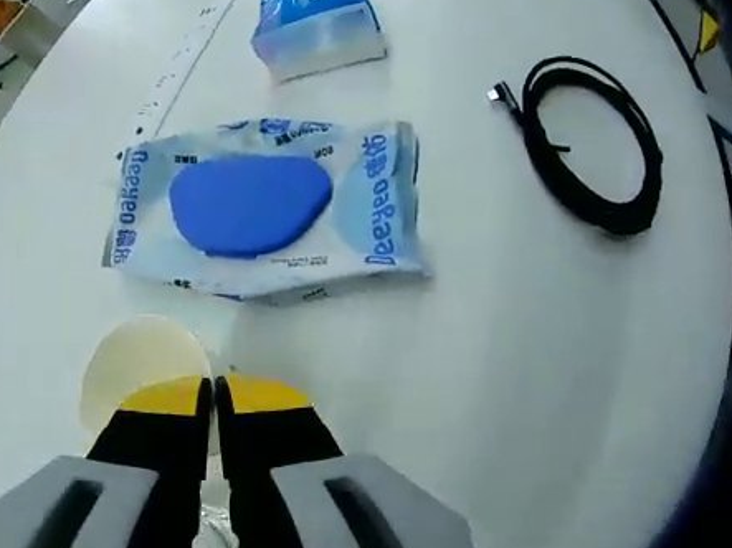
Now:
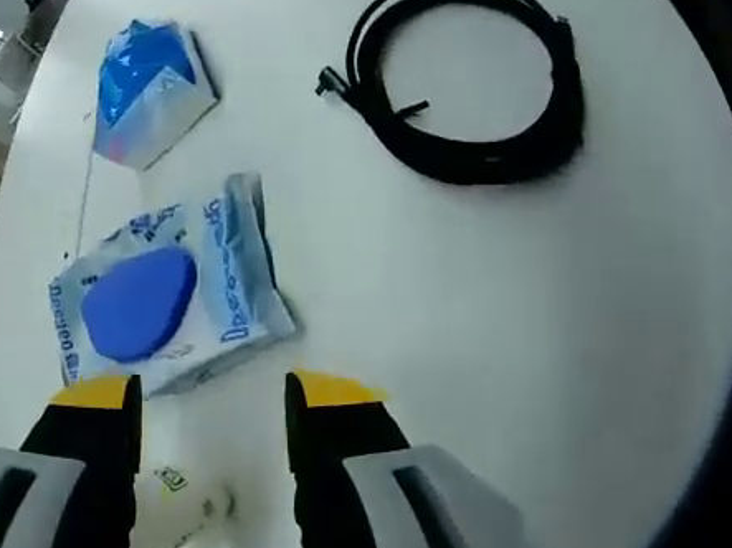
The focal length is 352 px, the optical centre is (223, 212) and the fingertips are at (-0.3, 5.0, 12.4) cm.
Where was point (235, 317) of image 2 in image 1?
[379, 245]
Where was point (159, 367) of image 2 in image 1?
[271, 271]
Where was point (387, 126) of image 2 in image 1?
[542, 152]
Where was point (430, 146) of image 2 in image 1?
[571, 183]
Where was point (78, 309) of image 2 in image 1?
[166, 185]
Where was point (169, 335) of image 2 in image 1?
[286, 243]
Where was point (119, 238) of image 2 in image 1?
[242, 130]
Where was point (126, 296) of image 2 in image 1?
[237, 189]
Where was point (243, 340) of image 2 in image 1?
[386, 268]
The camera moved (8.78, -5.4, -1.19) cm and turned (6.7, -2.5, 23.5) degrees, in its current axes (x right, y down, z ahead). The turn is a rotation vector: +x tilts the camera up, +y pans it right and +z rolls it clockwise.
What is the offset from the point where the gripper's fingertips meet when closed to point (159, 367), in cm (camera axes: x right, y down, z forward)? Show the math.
In image 1: (271, 271)
Lens distortion: small
With the camera's turn undone = (271, 271) rotated by (-6.7, 2.5, -23.5) degrees = (316, 286)
Disparity in x = 316 - 159 = 157 px
Pixels from centre = 316 - 223 = 93 px
Depth = (focal length * move right - pixels from centre * move ahead) / disparity = (352 * 8.78 - 93 * (-1.19)) / 157 = (3090.56 - (-110.67)) / 157 = 3201.23 / 157 = 20.4 cm
Right of the camera ≈ -4.0 cm
Down from the camera ≈ 9.7 cm
Offset = (right, down, depth) - fingertips = (-4.0, 9.7, 20.4) - (-0.3, 5.0, 12.4) = (-3.7, 4.7, 8.0) cm
Would closing now pinch that exact spot? no
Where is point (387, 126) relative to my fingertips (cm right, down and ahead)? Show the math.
In image 1: (542, 152)
Lens distortion: too large to triangulate
Depth by eye ≈ 14.9 cm
Right of the camera ≈ 7.7 cm
Down from the camera ≈ -4.1 cm
Offset = (right, down, depth) - fingertips = (7.7, -4.1, 14.9) - (-0.3, 5.0, 12.4) = (8.0, -9.1, 2.5) cm
Would closing now pinch that exact spot? no
